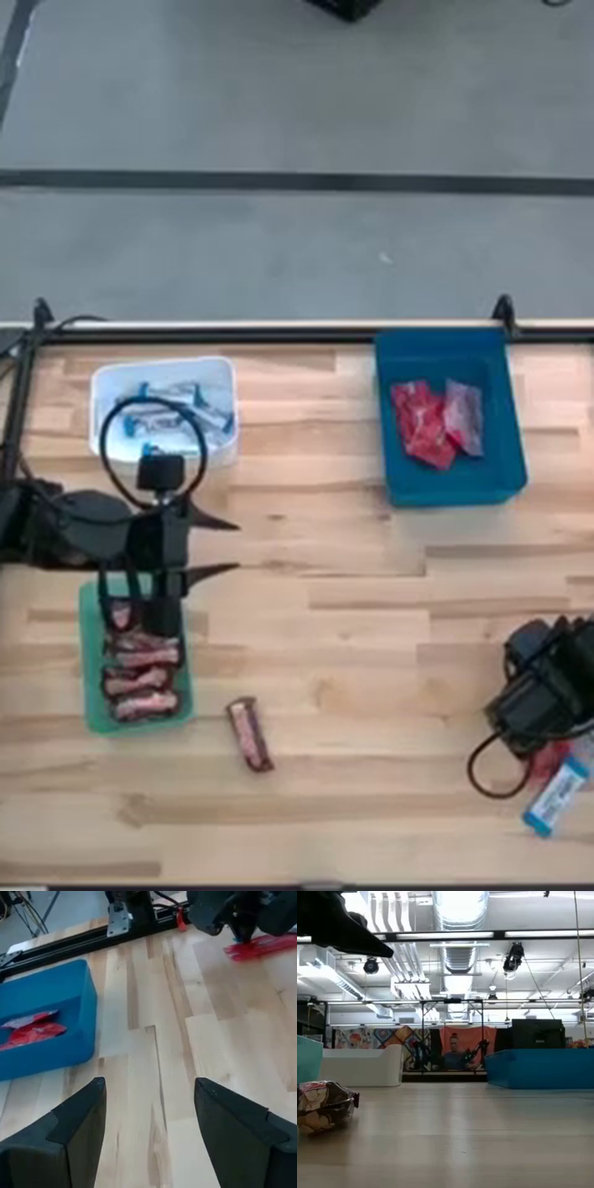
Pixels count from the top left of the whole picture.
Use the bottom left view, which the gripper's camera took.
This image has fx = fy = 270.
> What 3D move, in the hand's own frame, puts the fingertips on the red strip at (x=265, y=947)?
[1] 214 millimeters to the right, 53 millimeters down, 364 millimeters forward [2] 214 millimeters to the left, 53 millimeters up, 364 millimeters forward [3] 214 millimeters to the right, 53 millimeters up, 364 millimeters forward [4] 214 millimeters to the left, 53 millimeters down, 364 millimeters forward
3
